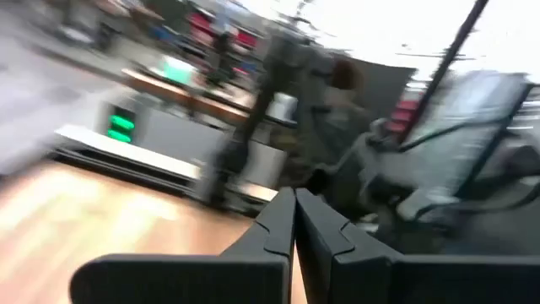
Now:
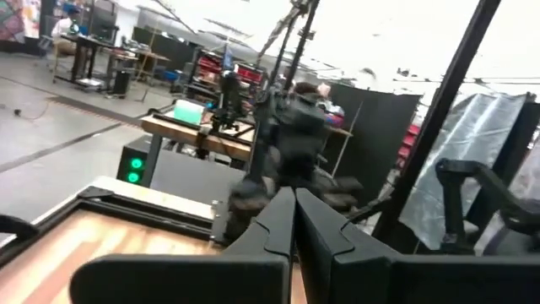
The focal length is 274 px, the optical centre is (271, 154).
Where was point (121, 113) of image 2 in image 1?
[107, 68]
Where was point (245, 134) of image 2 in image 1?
[237, 98]
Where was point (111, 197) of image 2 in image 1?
[88, 150]
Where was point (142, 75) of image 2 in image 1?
[132, 31]
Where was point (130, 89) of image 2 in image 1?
[118, 45]
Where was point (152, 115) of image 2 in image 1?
[140, 71]
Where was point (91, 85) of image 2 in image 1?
[77, 39]
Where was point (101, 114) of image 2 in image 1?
[86, 68]
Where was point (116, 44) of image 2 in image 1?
out of view
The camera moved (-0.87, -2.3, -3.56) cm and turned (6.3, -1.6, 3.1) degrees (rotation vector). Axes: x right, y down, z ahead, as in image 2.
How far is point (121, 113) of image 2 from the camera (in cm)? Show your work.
Match in image 1: (107, 68)
Lens distortion: small
Without the rotation = (107, 68) rotated by (-6.3, 1.6, -3.1) degrees = (118, 110)
Parallax in x = 118 - 121 = -3 px, too small to triangulate
Estimated depth ≈ 442.3 cm
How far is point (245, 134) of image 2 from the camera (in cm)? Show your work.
Match in image 1: (237, 98)
Lens distortion: small
Without the rotation = (237, 98) rotated by (-6.3, 1.6, -3.1) degrees = (243, 131)
Parallax in y = 131 - 134 = -3 px, too small to triangulate
Estimated depth ≈ 195.9 cm
